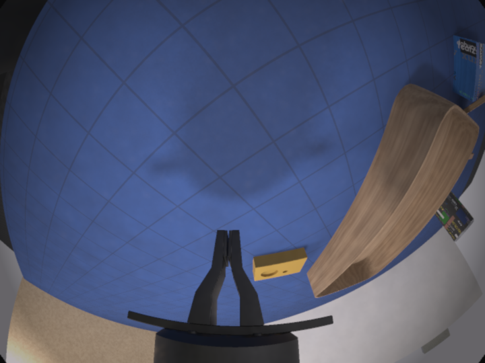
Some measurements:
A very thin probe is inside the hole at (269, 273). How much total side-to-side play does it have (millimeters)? 27
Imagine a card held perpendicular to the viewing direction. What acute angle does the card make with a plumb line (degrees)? 51
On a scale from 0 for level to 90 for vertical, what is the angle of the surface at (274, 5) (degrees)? 0
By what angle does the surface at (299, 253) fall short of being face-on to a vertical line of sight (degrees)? 90
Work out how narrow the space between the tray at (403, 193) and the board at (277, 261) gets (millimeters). 42
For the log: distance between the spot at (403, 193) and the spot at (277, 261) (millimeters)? 181
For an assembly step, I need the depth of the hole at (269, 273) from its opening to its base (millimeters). 4
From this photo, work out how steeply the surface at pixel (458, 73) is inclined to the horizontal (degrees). 90
